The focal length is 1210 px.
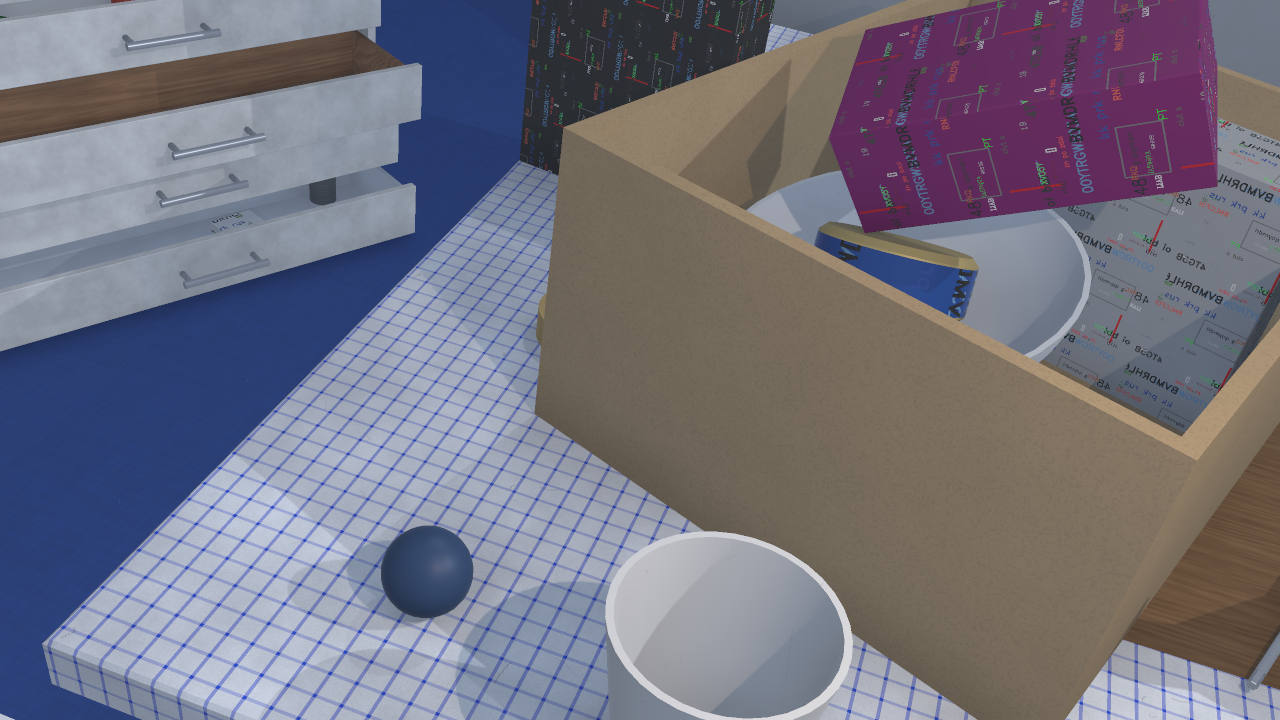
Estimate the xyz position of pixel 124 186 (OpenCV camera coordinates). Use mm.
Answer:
(-698, -235, 1634)

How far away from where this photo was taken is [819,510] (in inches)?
21.23

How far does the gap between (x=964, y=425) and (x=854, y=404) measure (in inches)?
1.96

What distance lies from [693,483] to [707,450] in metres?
0.024

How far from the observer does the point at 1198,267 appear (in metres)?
0.663

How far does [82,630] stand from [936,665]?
1.191 ft

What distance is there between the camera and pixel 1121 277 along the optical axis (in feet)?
2.282

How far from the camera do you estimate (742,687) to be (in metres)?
0.489

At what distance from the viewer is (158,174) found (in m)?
1.588

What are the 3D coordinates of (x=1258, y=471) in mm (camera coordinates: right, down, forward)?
(356, 64, 696)

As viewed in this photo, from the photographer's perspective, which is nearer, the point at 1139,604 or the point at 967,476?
the point at 967,476

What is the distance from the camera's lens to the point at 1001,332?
63.4cm

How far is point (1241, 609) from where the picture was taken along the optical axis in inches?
23.71

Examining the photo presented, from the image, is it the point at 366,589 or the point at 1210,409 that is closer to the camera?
the point at 1210,409

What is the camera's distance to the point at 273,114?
1.654m

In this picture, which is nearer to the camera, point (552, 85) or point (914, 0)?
point (914, 0)

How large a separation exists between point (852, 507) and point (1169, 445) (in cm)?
14.5
